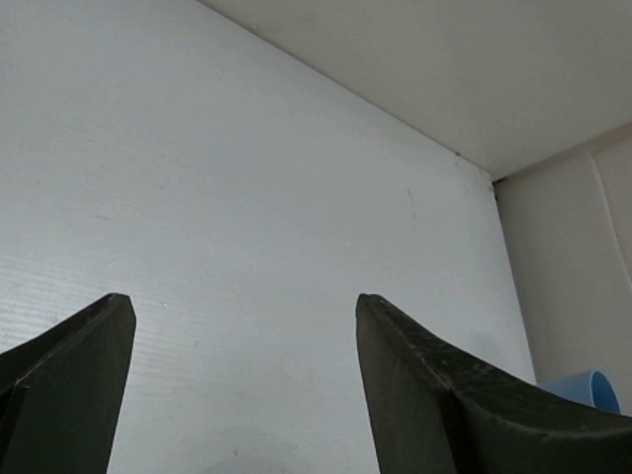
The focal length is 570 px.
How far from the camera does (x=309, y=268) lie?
1.845 ft

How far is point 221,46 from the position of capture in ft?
1.930

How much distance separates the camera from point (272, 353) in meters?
0.488

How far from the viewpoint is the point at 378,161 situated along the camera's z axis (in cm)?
74.3

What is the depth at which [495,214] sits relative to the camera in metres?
0.972

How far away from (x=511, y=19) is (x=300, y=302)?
411mm

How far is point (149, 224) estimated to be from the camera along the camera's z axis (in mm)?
438

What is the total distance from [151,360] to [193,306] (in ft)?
0.195

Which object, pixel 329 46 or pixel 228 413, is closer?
pixel 228 413

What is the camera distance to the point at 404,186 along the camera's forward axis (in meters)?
0.773

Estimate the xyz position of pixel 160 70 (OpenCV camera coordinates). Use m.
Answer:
(-0.141, -0.150, 0.506)

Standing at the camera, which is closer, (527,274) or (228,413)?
(228,413)

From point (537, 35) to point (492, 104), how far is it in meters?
0.135

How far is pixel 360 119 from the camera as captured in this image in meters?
0.749

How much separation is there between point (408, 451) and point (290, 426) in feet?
1.281

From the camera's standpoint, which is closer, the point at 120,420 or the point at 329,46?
the point at 120,420

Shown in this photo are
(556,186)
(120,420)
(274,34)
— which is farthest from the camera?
(556,186)

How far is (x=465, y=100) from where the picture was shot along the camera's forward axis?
2.659 feet

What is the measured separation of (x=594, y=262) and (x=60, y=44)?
0.817m

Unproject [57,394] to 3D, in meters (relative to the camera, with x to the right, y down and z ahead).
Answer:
(-0.044, 0.027, 0.094)

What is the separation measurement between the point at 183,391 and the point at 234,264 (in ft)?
0.404

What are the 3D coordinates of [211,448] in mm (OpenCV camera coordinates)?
(-76, 154, 409)

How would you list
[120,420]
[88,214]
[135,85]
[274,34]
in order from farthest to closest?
[274,34] → [135,85] → [88,214] → [120,420]
